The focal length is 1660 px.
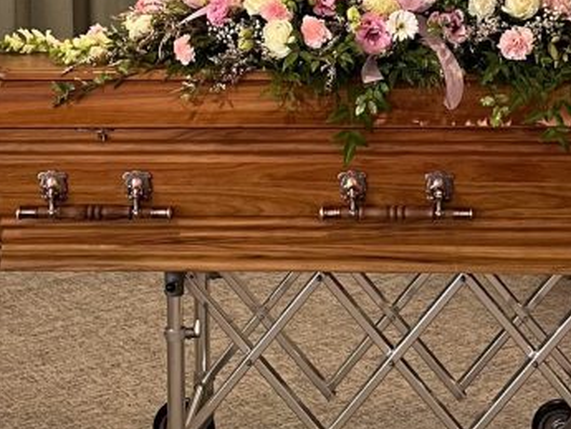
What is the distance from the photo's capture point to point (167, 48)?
2.77m

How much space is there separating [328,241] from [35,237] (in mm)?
477

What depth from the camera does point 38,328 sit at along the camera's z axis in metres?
4.45

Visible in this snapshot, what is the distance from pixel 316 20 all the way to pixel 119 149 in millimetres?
384

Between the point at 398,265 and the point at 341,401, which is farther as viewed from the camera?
the point at 341,401

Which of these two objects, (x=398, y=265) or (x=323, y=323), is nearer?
(x=398, y=265)

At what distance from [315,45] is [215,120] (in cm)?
20

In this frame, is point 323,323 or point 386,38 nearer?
point 386,38

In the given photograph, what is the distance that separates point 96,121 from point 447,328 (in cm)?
187

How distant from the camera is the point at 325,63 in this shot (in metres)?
2.61

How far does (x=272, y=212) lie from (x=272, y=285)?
227 centimetres

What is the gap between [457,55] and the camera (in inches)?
105

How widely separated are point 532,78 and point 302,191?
16.2 inches

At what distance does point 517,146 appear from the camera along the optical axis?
265 centimetres

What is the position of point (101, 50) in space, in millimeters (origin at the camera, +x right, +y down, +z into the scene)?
(-307, -275, 2810)

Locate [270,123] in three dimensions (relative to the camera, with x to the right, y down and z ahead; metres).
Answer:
(-0.02, -0.15, 2.67)

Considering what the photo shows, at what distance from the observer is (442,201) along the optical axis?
2.68 metres

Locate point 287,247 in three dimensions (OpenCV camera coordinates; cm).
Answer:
(0, 5, 272)

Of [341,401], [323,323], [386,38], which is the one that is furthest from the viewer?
[323,323]

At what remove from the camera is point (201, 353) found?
3.22m

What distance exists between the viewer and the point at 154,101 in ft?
8.82

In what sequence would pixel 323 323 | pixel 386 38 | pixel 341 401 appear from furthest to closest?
pixel 323 323
pixel 341 401
pixel 386 38

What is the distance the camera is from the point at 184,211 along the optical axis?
2.73 meters
